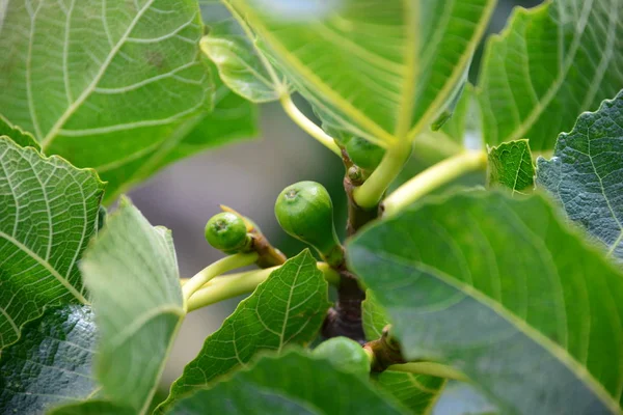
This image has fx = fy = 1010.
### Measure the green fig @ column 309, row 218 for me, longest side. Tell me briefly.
That's around 3.2cm.

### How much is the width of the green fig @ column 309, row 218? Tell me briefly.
Maybe 1.8cm.

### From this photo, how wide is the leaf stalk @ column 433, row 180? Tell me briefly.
0.8cm

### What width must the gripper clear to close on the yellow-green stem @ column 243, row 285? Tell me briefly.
Just about 0.6cm.

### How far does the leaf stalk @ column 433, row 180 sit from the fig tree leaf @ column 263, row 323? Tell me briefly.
~9.0cm

